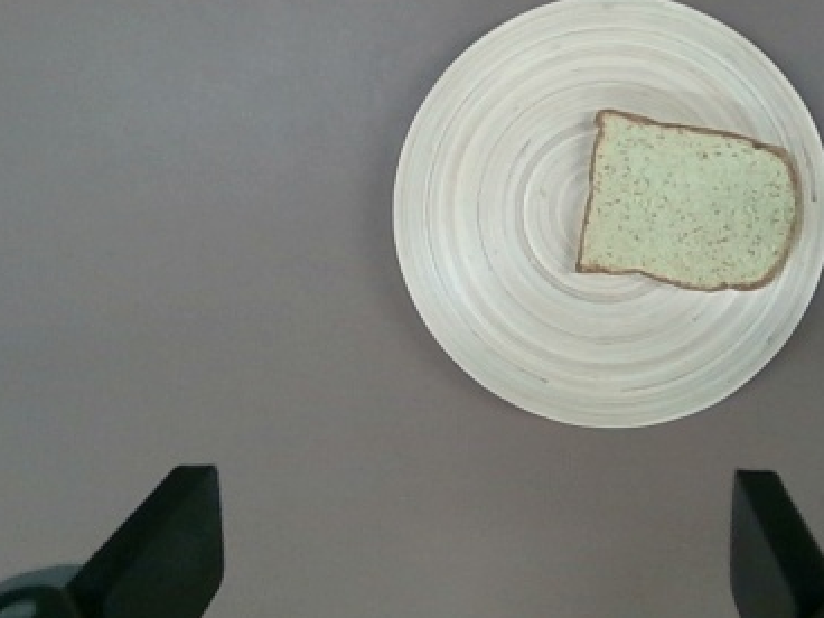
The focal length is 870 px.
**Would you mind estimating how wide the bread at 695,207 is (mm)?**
143 mm.

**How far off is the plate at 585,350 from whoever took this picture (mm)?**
629 mm.

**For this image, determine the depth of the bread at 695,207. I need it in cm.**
59.8 cm.

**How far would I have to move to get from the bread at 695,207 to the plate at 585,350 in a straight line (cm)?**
13.1 cm.

